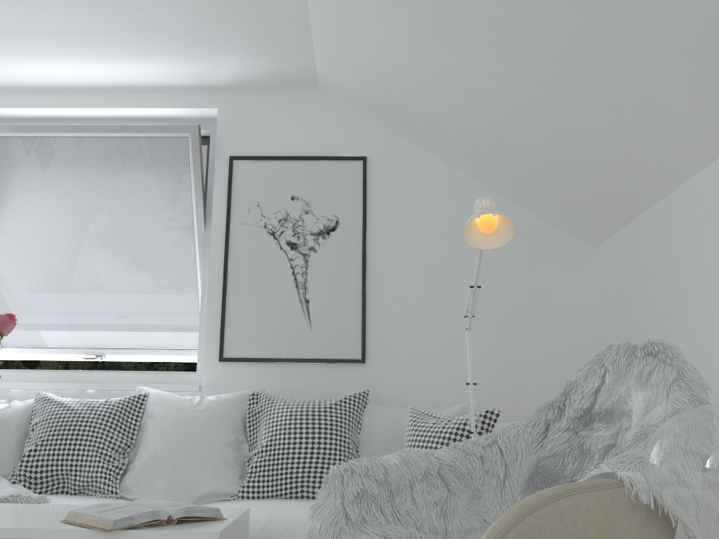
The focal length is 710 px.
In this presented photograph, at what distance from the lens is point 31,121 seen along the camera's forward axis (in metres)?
3.90

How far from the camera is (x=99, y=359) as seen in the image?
156 inches

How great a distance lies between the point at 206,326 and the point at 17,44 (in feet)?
5.31

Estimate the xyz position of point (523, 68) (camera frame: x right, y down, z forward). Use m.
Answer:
(0.58, -0.71, 2.51)

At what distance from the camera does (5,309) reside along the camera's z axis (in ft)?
13.0

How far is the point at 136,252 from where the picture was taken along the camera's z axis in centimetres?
384

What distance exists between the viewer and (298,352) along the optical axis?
11.4 feet

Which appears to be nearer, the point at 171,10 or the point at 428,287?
the point at 171,10

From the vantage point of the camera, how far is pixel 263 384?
3460mm

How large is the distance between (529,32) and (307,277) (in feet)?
5.59

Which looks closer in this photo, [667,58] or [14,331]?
[667,58]

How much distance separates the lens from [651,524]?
1.27 m

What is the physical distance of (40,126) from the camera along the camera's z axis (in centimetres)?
360

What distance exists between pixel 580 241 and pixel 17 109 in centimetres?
306

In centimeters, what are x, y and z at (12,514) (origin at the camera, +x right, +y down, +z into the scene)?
(-92, 65, 186)

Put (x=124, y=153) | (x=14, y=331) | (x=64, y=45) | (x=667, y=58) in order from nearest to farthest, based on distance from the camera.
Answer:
(x=667, y=58) < (x=64, y=45) < (x=124, y=153) < (x=14, y=331)

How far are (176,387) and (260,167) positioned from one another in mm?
1191

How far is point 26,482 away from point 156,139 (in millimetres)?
1764

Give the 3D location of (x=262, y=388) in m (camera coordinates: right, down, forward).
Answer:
(-0.48, 0.58, 3.46)

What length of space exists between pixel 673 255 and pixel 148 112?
8.87ft

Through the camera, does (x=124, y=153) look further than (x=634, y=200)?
Yes

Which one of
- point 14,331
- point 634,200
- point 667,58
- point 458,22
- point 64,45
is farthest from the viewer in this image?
point 14,331

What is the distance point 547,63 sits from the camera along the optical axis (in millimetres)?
2401
